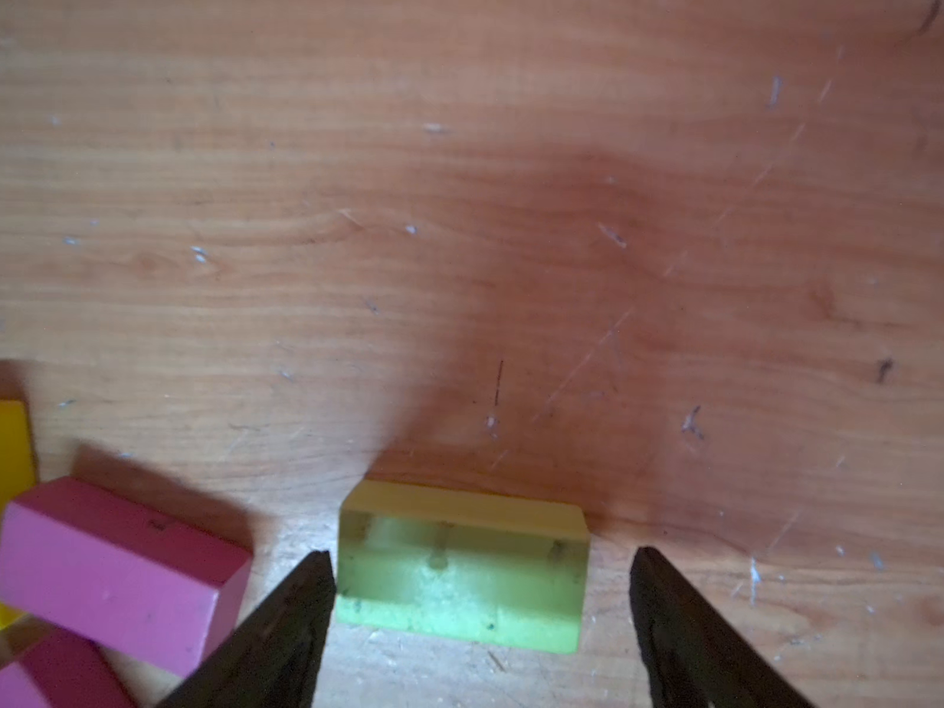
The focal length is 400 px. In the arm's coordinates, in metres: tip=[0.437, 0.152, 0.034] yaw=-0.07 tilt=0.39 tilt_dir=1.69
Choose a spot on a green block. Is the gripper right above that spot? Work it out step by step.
Green block: pixel (456, 569)
Where the gripper would land: (488, 575)
Gap right in the picture ≈ -0.007 m
Gap up in the picture ≈ 0.004 m
Picture right, in the arm's axes = (cos(yaw), sin(yaw)) = (cos(-0.07), sin(-0.07)) = (0.998, -0.070)
Picture up, in the arm's axes = (-sin(yaw), cos(yaw)) = (0.070, 0.998)
Move = gap right × picture right + gap up × picture up = -0.007 × (0.998, -0.070) + 0.004 × (0.070, 0.998) = (-0.007, 0.004) m
Target = tip + move = (0.437, 0.152) + (-0.007, 0.004) = (0.430, 0.156) m
Distance to move = √((-0.007)² + 0.004²) = 0.008 m
Lined up (within 0.02 m)? 0.008 < 0.02, so yes
